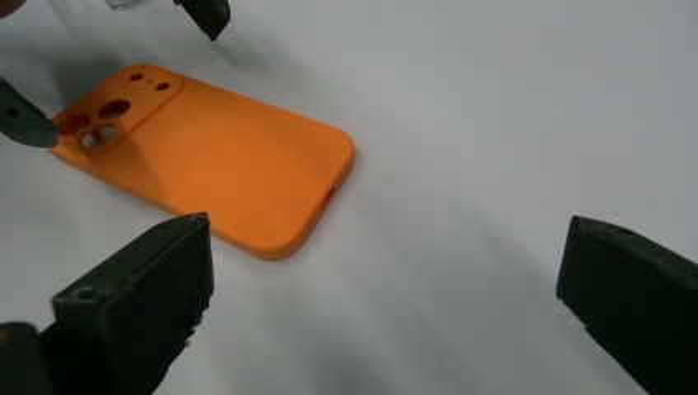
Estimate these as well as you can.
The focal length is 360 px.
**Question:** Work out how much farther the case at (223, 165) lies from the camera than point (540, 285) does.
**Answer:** Around 25 mm.

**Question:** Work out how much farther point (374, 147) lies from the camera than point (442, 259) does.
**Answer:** Around 38 mm.

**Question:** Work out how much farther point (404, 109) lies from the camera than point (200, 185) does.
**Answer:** Around 44 mm.

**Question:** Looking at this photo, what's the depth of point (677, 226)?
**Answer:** Around 156 mm.

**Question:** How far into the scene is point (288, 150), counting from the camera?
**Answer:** Around 172 mm.

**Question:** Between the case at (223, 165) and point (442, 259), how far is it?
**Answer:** Around 108 mm.

